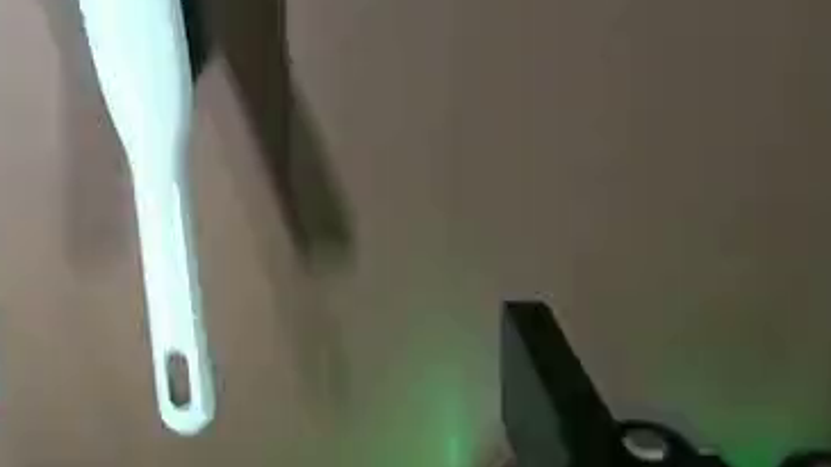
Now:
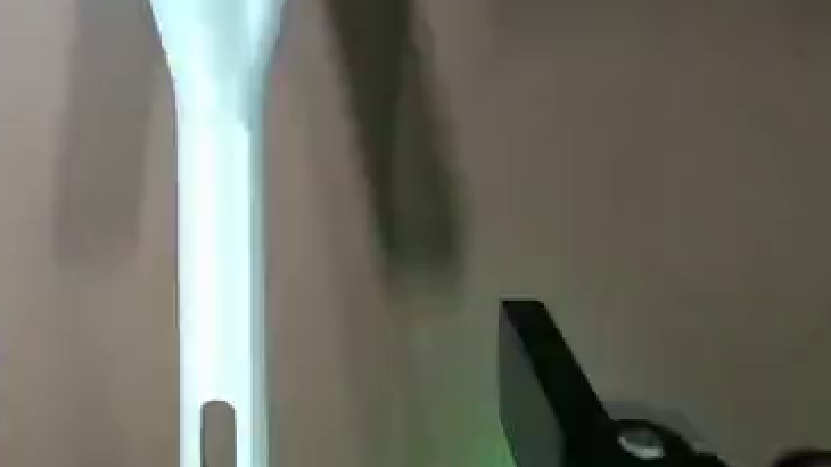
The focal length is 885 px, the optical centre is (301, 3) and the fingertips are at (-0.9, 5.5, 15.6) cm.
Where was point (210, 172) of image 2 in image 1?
[154, 214]
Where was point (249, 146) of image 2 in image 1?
[180, 196]
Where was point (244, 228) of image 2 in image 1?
[180, 246]
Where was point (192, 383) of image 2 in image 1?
[158, 343]
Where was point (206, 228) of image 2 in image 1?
[154, 249]
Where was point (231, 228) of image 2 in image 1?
[171, 247]
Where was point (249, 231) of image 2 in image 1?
[184, 247]
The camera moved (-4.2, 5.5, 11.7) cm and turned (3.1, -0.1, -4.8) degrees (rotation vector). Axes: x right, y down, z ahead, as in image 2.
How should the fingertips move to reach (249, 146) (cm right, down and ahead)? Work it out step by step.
Same point in image 1: (180, 196)
Lens distortion: small
Corrected for the turn = (180, 196) rotated by (-3.1, 0.1, 4.8) degrees = (162, 236)
Parallax in y = 236 - 146 = 90 px
Pixels from centre = 236 - 3 = 233 px
Depth = (focal length * move down - pixels from centre * move ahead) / parallax = (885 * 5.5 - 233 * 11.7) / 90 = (4867.5 - 2726.1) / 90 = 2141.4 / 90 = 23.8 cm
Right of the camera = (x - centre x) * depth / focal length = (249 - 301) * 23.8 / 885 = -1.4 cm
Down from the camera = (y - centre y) * depth / focal length = (146 - 3) * 23.8 / 885 = 3.8 cm
From the fingertips = (right, down, depth) - fingertips = (-1.4, 3.8, 23.8) - (-0.9, 5.5, 15.6) = (-0.5, -1.7, 8.2) cm
Between the fingers? no
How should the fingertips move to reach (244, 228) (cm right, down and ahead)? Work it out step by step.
Same point in image 1: (180, 246)
Lens distortion: small
Corrected for the turn = (180, 246) rotated by (-3.1, 0.1, 4.8) degrees = (157, 287)
Parallax in x = 157 - 244 = -87 px
Pixels from centre = 157 - 301 = -144 px
Depth = (focal length * move right - pixels from centre * move ahead) / parallax = (885 * (-4.2) - (-144) * 11.7) / (-87) = (-3717 - (-1684.8)) / (-87) = -2032.2 / (-87) = 23.4 cm
Right of the camera = (x - centre x) * depth / focal length = (244 - 301) * 23.4 / 885 = -1.5 cm
Down from the camera = (y - centre y) * depth / focal length = (228 - 3) * 23.4 / 885 = 5.9 cm
From the fingertips = (right, down, depth) - fingertips = (-1.5, 5.9, 23.4) - (-0.9, 5.5, 15.6) = (-0.6, 0.4, 7.8) cm
Between the fingers? no
